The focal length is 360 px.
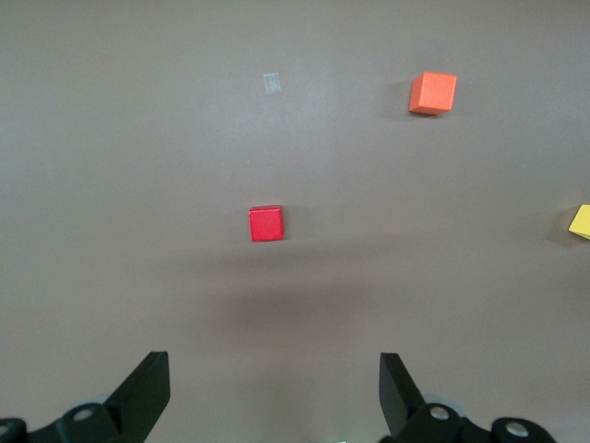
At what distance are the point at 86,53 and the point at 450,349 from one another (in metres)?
0.78

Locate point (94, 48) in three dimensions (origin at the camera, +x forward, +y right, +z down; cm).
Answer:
(54.4, -31.2, -27.2)

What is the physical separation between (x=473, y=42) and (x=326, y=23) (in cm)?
23.0

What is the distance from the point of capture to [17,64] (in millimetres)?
546

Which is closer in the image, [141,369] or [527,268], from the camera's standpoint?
[141,369]

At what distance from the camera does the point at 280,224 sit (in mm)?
548

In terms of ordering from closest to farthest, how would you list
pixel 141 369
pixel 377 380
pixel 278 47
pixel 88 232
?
pixel 141 369 → pixel 278 47 → pixel 88 232 → pixel 377 380

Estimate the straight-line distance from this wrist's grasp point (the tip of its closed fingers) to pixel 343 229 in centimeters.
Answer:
44.4

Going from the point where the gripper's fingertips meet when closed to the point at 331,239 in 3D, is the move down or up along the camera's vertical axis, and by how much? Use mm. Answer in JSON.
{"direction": "up", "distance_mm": 39}

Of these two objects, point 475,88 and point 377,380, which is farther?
point 377,380

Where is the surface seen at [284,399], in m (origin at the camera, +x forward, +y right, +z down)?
(0.647, -0.024, 0.316)

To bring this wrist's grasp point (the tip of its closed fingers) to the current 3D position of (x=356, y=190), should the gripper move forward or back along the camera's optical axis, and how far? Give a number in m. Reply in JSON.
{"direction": "forward", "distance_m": 0.422}

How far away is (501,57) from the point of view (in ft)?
1.82

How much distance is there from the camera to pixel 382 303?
0.62 metres

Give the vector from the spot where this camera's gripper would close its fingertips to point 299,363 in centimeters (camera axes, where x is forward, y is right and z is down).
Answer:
(47.1, 1.3, 18.3)

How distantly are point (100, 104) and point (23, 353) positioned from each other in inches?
17.91

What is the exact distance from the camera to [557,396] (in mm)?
653

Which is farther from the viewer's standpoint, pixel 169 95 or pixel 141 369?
pixel 169 95

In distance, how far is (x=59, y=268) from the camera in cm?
60.0

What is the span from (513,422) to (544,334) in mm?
671

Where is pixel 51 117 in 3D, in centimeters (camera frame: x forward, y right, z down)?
(56.0, -39.0, -17.0)

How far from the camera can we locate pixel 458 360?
0.64m

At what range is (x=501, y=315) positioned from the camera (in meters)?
0.63

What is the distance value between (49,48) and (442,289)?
740 millimetres

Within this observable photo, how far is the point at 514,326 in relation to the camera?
0.63 metres

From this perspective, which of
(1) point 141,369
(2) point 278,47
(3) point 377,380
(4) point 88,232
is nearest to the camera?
(1) point 141,369

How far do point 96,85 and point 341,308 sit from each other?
0.54 meters
